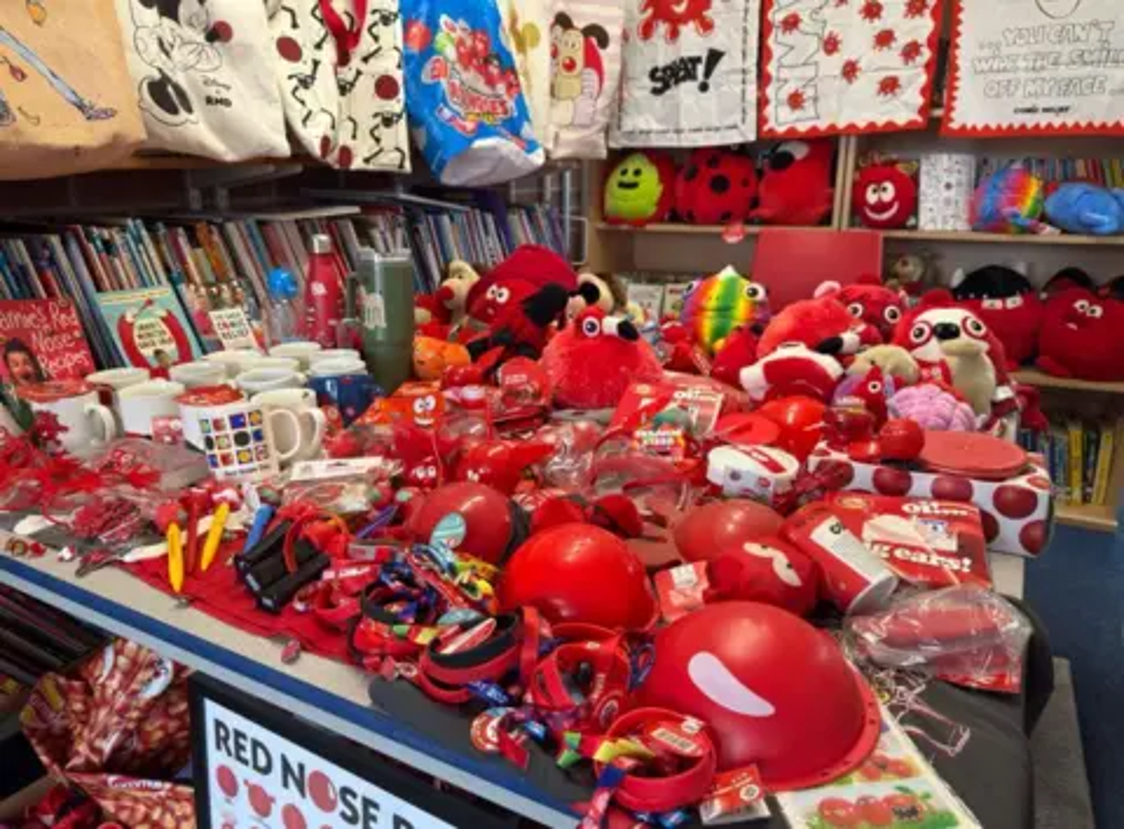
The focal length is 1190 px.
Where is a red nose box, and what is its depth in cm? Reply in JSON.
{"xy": [991, 497], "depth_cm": 141.9}
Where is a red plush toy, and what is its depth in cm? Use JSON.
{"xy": [598, 361], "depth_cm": 187.3}
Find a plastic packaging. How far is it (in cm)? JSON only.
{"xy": [949, 638], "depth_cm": 120.8}
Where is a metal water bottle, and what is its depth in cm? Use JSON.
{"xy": [387, 314], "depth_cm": 190.6}
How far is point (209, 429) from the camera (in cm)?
150.7
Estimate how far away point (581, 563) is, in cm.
121.2
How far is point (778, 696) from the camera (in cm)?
106.6
